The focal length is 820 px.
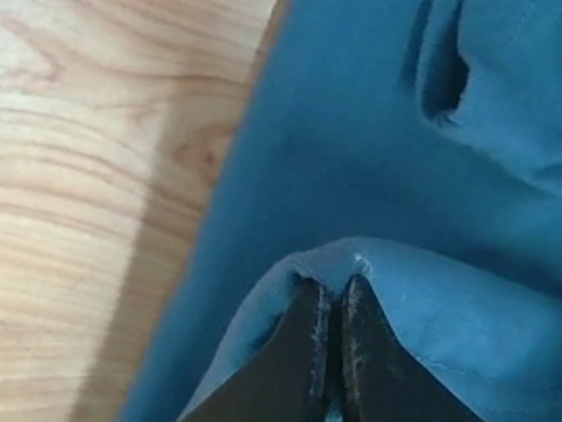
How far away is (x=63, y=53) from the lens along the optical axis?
0.558ft

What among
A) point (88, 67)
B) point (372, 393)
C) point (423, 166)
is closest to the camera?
point (372, 393)

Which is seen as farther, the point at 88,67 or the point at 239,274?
the point at 239,274

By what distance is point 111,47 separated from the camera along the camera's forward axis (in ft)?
0.562

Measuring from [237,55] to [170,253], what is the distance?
2.02 inches

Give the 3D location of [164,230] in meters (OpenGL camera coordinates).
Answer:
(-0.027, -0.005, -0.195)

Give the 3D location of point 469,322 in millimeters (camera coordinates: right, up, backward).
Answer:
(44, -26, -187)

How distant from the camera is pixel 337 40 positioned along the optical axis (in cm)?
17.7

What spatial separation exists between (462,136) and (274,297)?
6.2 centimetres

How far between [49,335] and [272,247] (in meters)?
0.058

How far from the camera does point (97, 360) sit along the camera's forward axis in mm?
209

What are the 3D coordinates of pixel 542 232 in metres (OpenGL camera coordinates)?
(0.067, -0.006, -0.205)

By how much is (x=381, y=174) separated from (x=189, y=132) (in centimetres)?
4.6

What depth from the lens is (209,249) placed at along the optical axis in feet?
0.644

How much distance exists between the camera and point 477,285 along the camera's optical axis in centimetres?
19.0

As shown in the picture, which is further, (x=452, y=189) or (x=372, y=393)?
(x=452, y=189)

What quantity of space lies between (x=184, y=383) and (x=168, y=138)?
66mm

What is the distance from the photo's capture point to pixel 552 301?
0.674 feet

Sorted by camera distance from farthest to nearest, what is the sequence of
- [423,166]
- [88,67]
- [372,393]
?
[423,166]
[88,67]
[372,393]

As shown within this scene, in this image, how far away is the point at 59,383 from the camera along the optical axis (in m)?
0.210

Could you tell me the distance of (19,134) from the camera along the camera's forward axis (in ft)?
0.581

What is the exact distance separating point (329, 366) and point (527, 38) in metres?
0.102
